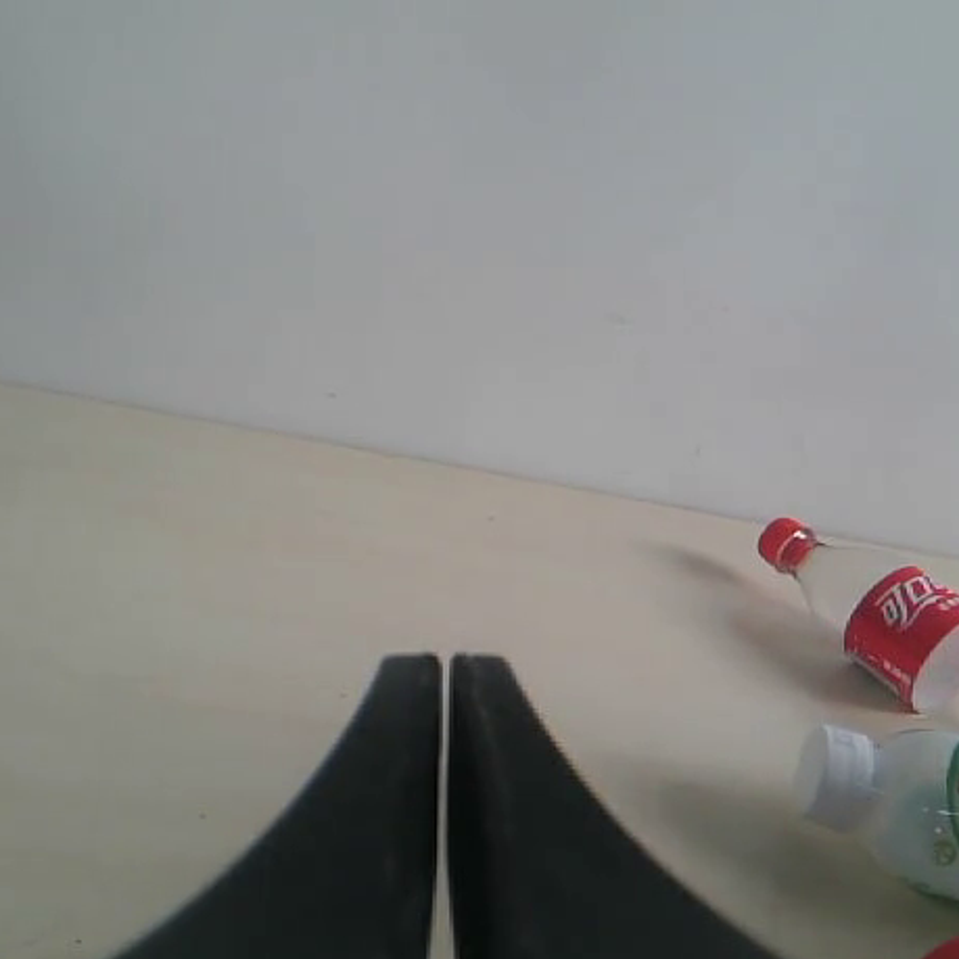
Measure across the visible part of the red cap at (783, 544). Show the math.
Real span ≈ 3.2 cm
Edge pixels: (767, 563), (803, 522)
Span in pixels = √((803 − 767)² + (563 − 522)²) = 55 px
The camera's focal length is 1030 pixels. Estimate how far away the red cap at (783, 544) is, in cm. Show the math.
Distance from the camera = focal length × real span / span in pixels = 1030 × 3.2 / 55 = 59.9 cm
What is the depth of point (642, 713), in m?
0.496
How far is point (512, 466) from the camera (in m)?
0.709
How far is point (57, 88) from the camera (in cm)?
58.8
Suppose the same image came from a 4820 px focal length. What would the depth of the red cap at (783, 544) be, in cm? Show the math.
Distance from the camera = focal length × real span / span in pixels = 4820 × 3.2 / 55 = 280.4 cm
